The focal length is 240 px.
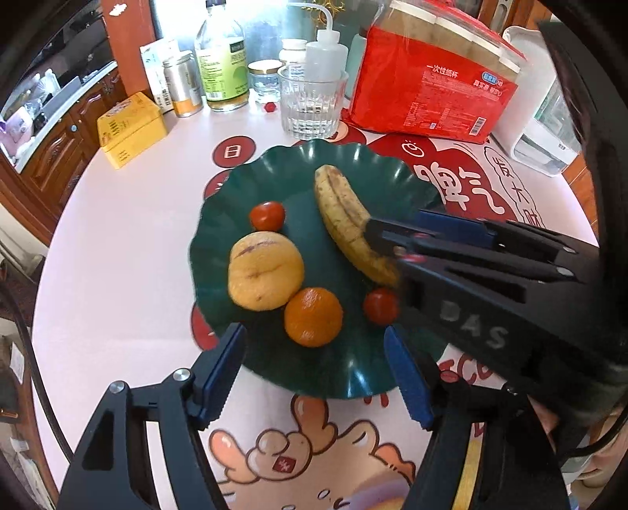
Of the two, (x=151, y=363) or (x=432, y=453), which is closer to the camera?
(x=432, y=453)

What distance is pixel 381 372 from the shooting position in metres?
0.150

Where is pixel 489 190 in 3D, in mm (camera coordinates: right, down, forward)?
(259, -111, 271)

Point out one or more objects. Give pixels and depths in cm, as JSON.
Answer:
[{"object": "orange", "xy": [313, 316], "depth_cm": 14.7}, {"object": "green plate", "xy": [220, 220], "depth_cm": 19.2}]

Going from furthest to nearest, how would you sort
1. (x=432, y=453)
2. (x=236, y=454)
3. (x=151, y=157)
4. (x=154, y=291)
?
(x=151, y=157) > (x=154, y=291) > (x=236, y=454) > (x=432, y=453)

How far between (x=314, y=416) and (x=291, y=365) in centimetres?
4.8

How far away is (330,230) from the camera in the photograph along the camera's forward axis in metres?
0.185

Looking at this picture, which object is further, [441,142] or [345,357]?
[441,142]

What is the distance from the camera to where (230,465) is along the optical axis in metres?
0.130

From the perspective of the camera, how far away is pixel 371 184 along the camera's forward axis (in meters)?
0.230

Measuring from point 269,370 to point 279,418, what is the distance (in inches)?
1.76

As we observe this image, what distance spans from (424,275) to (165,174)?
0.302m

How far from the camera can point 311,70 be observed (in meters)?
0.262

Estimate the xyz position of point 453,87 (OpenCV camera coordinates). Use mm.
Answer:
(184, -233, 208)

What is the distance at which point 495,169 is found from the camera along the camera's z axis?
29.8 centimetres

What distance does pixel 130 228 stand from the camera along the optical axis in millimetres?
208

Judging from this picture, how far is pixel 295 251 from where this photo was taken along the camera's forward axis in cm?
15.8

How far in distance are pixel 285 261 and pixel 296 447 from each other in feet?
0.452
